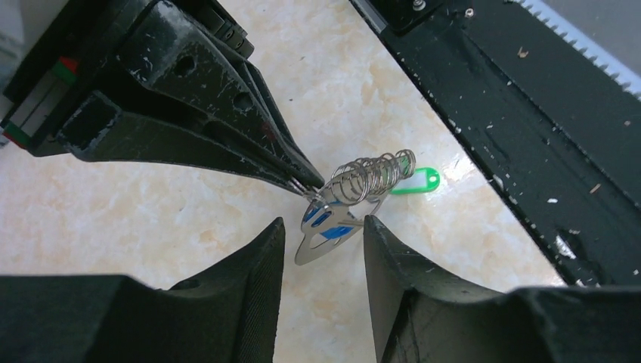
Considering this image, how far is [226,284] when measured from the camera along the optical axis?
7.3cm

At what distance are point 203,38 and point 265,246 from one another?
0.066 meters

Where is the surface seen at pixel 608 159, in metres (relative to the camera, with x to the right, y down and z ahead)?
(0.207, -0.016, 0.237)

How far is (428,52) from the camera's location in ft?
1.085

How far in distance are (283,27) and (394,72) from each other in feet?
0.599

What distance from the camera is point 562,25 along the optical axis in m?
0.284

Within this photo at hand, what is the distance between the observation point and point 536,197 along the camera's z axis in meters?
0.252

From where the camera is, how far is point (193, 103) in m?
0.111

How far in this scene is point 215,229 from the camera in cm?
36.7

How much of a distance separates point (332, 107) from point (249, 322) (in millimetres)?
309

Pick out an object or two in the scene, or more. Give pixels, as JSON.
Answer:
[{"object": "silver key", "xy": [325, 242]}]

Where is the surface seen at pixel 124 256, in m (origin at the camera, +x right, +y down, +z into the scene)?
(-0.255, 0.095, 0.410)

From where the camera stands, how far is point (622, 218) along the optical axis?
0.225 meters

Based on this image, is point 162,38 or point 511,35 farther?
point 511,35

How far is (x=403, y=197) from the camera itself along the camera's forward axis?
295 mm

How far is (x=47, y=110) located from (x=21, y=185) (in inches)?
26.18

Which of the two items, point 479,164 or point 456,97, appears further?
point 456,97

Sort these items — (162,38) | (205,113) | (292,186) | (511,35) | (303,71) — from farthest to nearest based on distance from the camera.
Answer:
(303,71) > (511,35) > (292,186) > (205,113) > (162,38)
